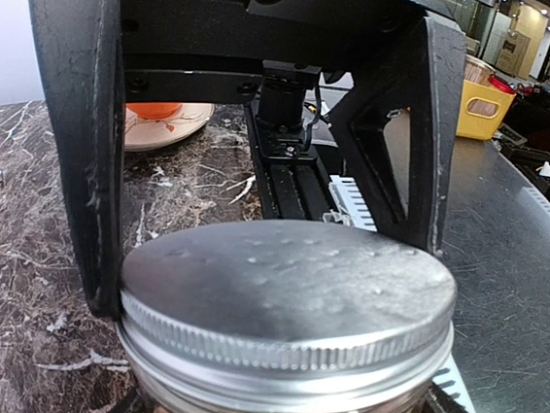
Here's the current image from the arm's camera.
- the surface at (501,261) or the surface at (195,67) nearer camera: The surface at (195,67).
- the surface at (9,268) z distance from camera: 0.225 meters.
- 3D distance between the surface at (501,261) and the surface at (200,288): 0.368 meters.
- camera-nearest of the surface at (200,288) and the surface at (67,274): The surface at (200,288).
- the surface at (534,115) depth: 2.594 meters.
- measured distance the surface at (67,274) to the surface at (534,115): 3.805 meters.
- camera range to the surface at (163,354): 0.047 meters.
